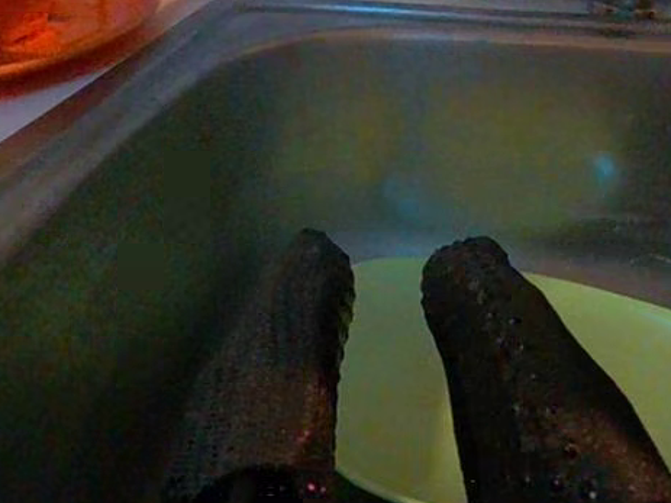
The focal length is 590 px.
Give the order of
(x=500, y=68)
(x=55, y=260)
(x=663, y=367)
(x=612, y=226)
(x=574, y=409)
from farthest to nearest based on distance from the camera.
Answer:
(x=612, y=226), (x=500, y=68), (x=663, y=367), (x=55, y=260), (x=574, y=409)

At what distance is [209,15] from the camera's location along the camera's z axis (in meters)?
0.326

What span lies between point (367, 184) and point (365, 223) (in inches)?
1.08

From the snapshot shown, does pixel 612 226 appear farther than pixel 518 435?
Yes

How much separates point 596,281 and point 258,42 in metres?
0.255

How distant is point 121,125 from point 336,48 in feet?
0.468

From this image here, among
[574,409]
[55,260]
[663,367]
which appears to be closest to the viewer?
[574,409]

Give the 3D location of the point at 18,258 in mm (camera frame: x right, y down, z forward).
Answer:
(-86, 2, 158)

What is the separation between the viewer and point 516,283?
81 millimetres

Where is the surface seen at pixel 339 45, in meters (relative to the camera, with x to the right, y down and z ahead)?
(0.002, -0.115, 0.315)

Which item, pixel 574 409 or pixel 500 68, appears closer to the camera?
pixel 574 409

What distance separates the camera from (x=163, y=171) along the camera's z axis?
0.757 ft

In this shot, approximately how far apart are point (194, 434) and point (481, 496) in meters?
0.034

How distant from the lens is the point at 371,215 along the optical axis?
0.367 meters

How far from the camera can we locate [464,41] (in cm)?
31.5

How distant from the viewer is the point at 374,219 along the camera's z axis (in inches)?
14.51

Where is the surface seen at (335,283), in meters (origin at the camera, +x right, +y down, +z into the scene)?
(0.000, 0.005, 0.086)

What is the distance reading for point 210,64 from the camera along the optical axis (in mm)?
276

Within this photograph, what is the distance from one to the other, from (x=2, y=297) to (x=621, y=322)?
288 mm

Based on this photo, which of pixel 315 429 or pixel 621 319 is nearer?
pixel 315 429

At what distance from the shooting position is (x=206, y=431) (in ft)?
0.205

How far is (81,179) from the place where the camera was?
188 mm

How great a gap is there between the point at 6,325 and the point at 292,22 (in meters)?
0.236
